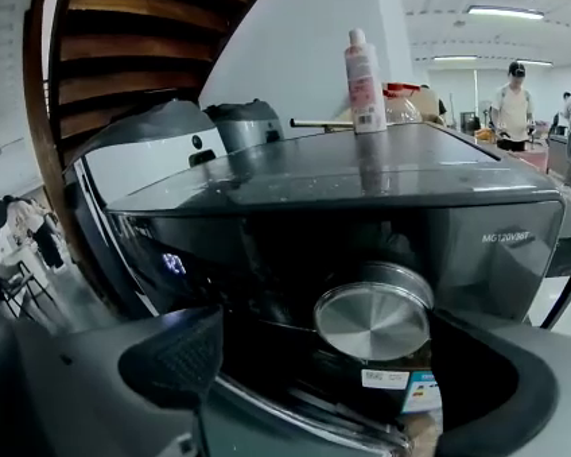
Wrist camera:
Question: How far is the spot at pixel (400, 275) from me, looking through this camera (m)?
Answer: roughly 0.088 meters

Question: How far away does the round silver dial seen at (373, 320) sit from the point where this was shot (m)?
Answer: roughly 0.093 meters

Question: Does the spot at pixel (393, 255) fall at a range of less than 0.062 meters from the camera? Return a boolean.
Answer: false

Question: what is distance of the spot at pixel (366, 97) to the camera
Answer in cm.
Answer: roughly 33.0 centimeters

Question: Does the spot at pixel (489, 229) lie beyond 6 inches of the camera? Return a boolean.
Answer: false

